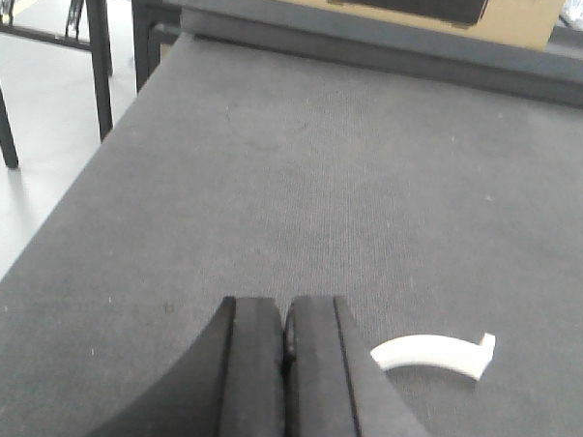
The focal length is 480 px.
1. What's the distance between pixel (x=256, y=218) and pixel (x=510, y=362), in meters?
0.250
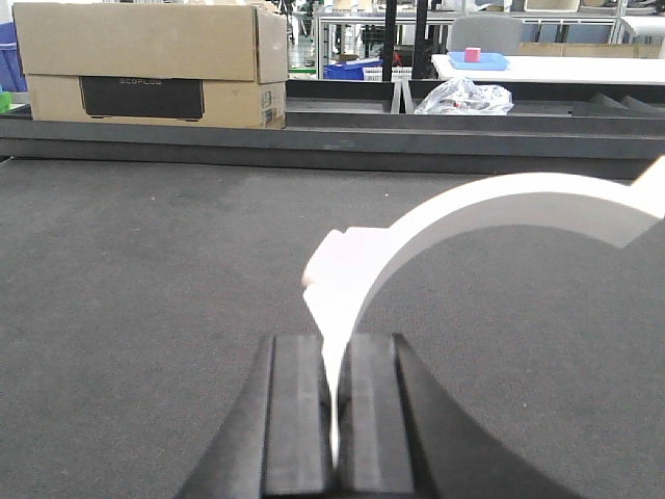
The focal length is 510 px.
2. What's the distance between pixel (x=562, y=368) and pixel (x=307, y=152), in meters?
0.655
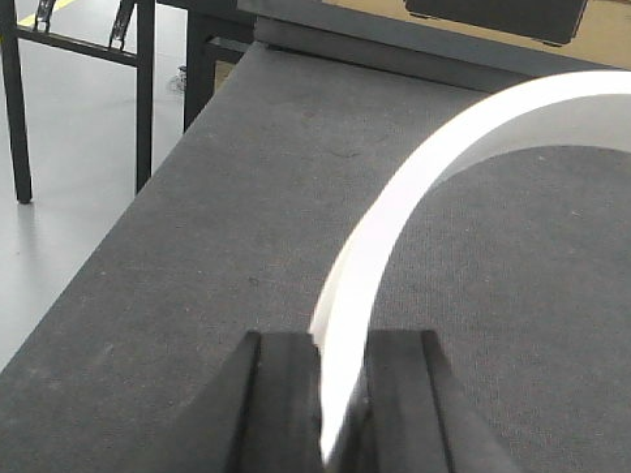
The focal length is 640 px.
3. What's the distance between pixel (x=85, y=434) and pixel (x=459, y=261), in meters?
0.351
